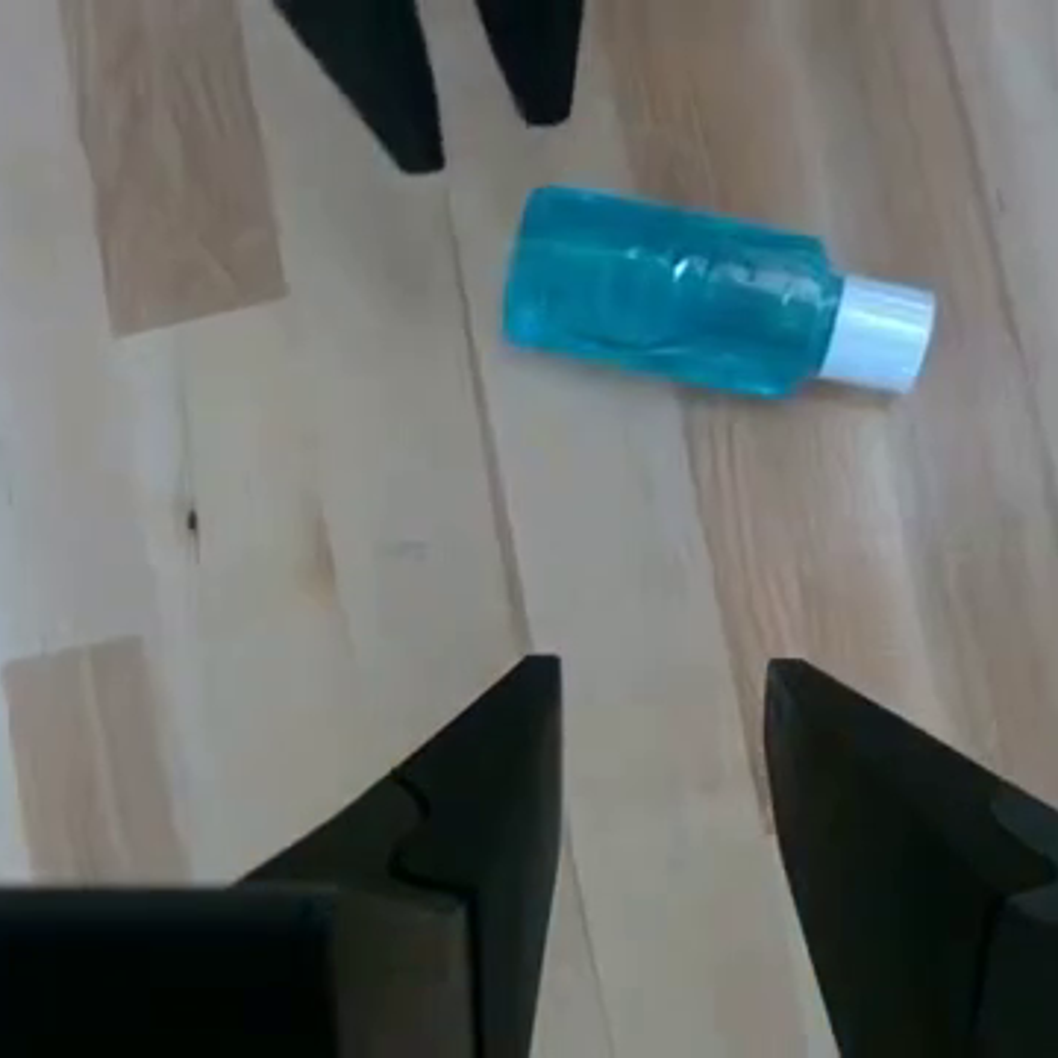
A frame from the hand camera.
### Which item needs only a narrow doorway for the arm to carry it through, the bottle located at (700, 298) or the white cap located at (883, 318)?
the white cap

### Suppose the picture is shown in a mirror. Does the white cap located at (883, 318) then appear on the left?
yes

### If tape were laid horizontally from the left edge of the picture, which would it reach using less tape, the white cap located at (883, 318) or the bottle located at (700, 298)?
the bottle

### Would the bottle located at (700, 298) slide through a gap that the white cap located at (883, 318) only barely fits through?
no

